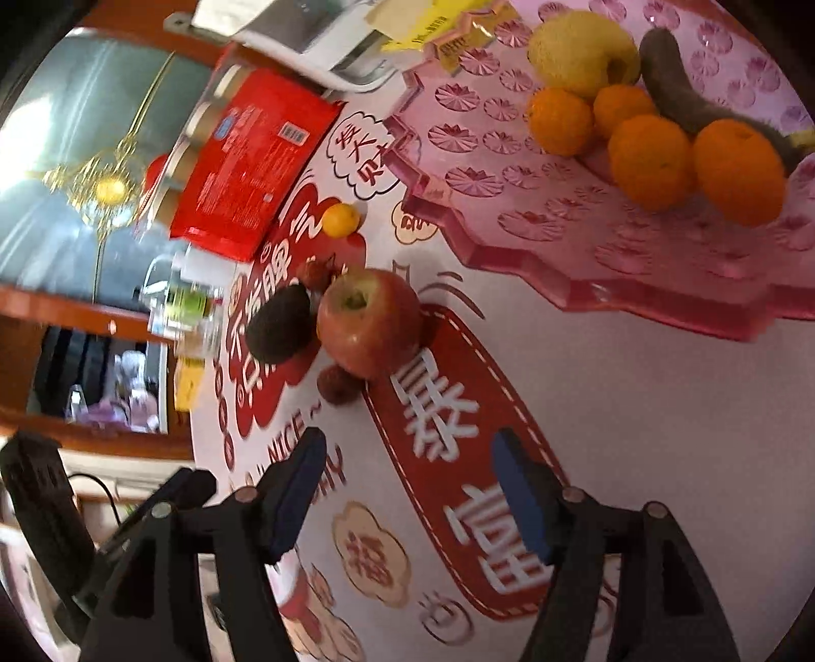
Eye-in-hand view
the red apple at 369,315, width
[centimeters] Reply in plain English.
Just about 6 centimetres.
Looking at this photo, is the red apple at 369,315 or the pink tray farther from where the picture was taken? Reply in plain English.
The red apple is the more distant one.
Report the point-to-point distance between the pink tray at 513,208 and the red apple at 369,315. [centimeters] Reply in plain English.
Just about 9 centimetres.
